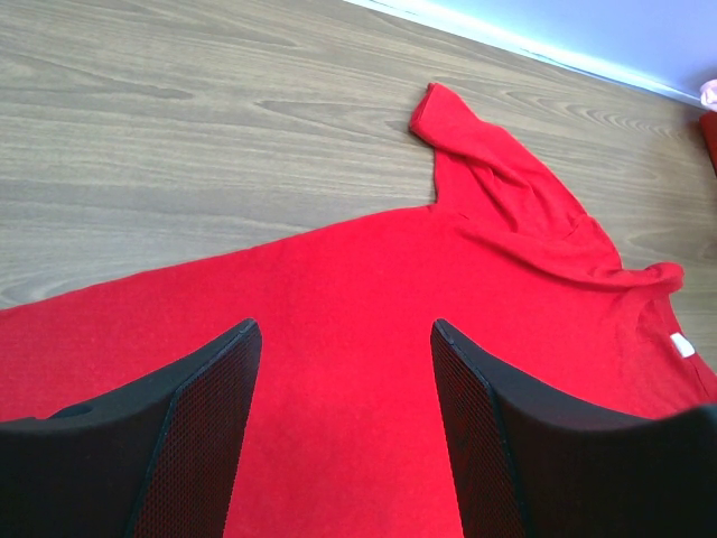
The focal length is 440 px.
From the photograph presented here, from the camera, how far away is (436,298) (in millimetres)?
378

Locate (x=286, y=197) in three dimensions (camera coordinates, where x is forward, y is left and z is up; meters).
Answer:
(0.356, 0.061, 0.062)

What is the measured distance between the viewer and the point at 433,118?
0.422 metres

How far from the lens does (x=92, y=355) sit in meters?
0.271

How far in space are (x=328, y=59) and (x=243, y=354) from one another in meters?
0.366

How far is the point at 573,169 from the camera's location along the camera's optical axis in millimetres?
504

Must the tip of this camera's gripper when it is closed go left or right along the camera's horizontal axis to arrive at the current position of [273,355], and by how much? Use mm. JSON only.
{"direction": "left", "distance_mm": 56}

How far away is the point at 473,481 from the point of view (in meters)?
0.095

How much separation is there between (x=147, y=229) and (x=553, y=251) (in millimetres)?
369

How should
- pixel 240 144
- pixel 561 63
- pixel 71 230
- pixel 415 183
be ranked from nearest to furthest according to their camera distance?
pixel 71 230
pixel 240 144
pixel 415 183
pixel 561 63

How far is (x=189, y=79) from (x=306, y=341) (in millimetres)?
233

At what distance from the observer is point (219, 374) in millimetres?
107

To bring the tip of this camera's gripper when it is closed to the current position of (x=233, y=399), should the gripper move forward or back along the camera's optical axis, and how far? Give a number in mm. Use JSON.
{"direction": "back", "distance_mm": 31}

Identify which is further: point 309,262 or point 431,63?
point 431,63

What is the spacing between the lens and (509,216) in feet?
1.427

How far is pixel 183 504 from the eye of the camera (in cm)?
8.6

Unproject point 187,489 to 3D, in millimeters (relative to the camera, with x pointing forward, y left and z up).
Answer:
(89, 36, -44)

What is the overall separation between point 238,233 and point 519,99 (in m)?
0.369

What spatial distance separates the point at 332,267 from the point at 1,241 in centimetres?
21.8

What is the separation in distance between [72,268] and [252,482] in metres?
0.182

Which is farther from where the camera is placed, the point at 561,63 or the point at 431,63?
the point at 561,63

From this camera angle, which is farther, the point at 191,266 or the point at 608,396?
the point at 608,396

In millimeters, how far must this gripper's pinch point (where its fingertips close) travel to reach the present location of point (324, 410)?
184

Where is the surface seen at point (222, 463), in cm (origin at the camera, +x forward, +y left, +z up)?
(11.0, 3.5, -4.8)

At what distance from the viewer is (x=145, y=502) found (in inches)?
2.84

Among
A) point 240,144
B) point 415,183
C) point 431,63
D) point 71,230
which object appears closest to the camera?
point 71,230

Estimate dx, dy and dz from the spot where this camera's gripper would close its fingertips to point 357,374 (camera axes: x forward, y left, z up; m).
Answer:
(0.183, -0.004, -0.057)
